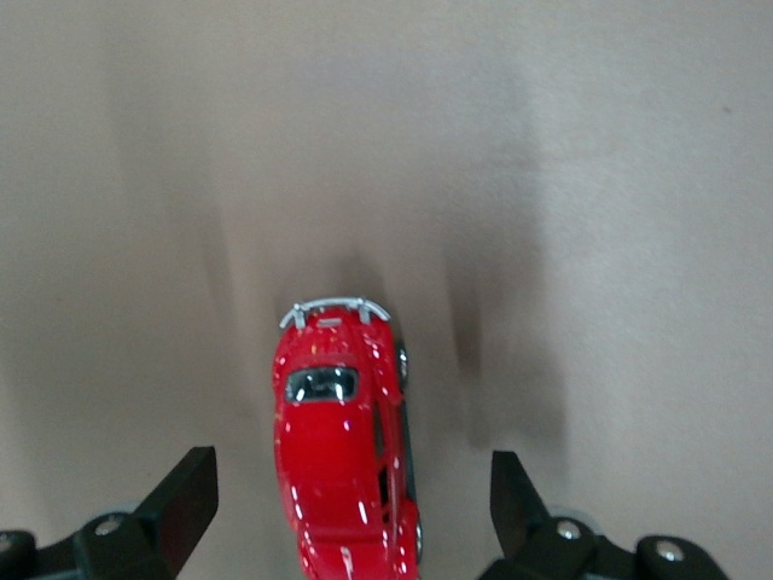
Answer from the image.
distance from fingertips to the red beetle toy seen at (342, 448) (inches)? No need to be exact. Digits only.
1
